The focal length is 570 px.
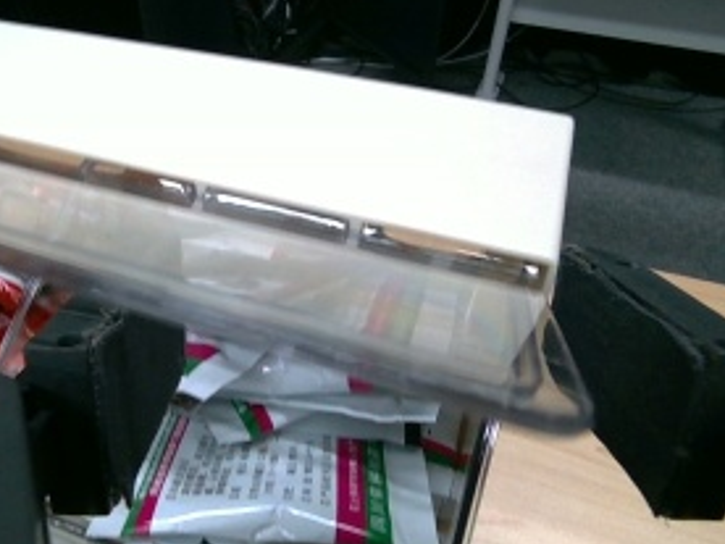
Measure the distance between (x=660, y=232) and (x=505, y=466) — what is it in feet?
4.26

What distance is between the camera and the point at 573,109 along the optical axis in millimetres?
1832

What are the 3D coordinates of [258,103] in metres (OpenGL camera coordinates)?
(-0.032, 0.051, -0.170)

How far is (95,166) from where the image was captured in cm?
15.0

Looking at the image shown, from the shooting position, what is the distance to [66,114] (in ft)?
0.54

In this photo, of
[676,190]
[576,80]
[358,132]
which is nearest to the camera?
[358,132]

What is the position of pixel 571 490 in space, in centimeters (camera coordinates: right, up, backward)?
(12.4, -13.0, -35.3)

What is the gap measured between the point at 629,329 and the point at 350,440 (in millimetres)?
98

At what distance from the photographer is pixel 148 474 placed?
0.14 metres

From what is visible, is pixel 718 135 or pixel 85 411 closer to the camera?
pixel 85 411

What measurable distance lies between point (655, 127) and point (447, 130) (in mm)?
1869

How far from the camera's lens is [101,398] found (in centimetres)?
6.7

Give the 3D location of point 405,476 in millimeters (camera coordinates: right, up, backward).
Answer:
(11, -55, -155)

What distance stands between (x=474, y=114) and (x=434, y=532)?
0.372ft

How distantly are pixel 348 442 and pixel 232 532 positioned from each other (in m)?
0.04

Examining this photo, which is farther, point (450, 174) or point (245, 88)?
point (245, 88)

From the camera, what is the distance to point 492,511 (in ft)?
1.12

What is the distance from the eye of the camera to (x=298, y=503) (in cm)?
13.6

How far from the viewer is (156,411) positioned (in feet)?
0.27

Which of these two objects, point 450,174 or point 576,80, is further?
point 576,80

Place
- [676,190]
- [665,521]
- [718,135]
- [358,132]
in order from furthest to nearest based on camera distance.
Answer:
1. [718,135]
2. [676,190]
3. [665,521]
4. [358,132]

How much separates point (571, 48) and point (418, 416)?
216.6 centimetres

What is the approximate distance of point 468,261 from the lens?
0.379 feet
